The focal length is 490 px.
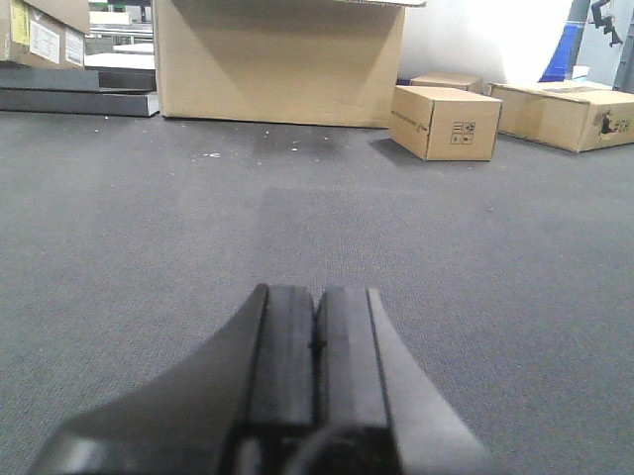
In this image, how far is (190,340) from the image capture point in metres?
0.32

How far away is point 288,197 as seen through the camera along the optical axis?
569mm

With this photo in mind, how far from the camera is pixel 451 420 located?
0.07 meters

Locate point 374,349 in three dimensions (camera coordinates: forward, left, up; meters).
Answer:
(0.093, -0.013, -0.025)

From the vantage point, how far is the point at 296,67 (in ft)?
2.89

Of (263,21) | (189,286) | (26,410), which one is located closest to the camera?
(26,410)

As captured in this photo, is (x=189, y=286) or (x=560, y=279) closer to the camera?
(x=189, y=286)

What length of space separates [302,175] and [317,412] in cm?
57.4

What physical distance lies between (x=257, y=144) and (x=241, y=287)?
1.394 ft

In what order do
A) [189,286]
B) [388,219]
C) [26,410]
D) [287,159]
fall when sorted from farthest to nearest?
[287,159] > [388,219] > [189,286] > [26,410]

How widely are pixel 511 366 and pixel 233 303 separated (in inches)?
7.59

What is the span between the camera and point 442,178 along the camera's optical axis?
668mm

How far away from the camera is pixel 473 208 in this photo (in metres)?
0.57

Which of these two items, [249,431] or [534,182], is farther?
[534,182]

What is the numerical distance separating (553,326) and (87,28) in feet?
3.49

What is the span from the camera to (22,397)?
0.872 feet

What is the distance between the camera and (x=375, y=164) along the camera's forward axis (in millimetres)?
711

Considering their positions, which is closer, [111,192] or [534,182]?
[111,192]

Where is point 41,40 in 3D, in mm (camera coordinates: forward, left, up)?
(896, 476, 318)

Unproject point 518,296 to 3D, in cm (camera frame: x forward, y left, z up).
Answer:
(39.5, -17.1, -6.5)

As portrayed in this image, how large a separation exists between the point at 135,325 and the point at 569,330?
30.5cm

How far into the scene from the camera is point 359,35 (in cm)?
87.4

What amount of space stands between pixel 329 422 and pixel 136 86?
1.03 metres
